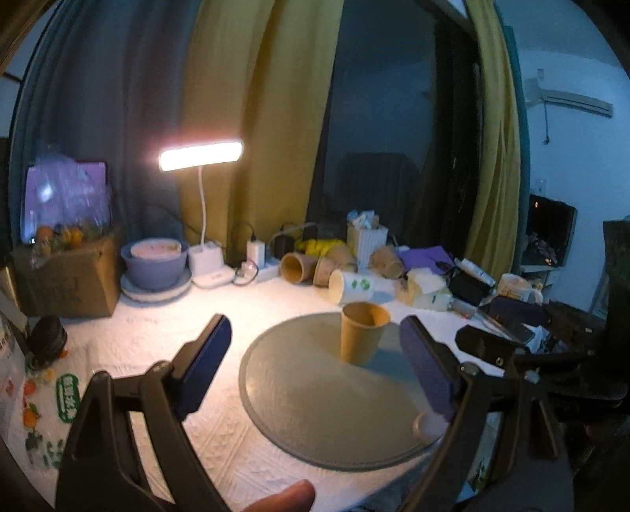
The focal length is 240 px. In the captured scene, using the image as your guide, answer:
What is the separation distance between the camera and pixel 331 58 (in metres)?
0.473

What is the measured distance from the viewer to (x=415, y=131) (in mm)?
1014

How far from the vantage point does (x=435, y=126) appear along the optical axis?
3.677 feet

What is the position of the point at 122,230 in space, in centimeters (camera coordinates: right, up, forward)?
(-45.6, 5.8, 44.1)

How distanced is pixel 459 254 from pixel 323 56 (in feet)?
3.728

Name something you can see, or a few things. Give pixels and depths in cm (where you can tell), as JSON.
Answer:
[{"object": "round glass disc", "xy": [315, 410]}, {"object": "brown paper cup", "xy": [363, 334], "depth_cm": 30.4}]

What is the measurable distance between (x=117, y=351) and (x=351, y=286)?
1.484 feet

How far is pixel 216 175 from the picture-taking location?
499 millimetres

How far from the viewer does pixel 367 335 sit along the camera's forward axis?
30.5cm

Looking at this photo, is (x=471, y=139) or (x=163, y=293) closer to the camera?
(x=163, y=293)

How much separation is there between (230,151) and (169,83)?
0.246 metres

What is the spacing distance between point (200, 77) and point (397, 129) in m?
0.842

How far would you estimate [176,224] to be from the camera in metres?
0.513

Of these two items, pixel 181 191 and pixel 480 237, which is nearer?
pixel 181 191

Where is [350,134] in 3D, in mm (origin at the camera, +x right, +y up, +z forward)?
(129, 420, 760)

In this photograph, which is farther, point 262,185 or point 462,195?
point 462,195

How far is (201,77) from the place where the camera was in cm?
37.4

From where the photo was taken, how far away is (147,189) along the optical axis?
0.460 metres
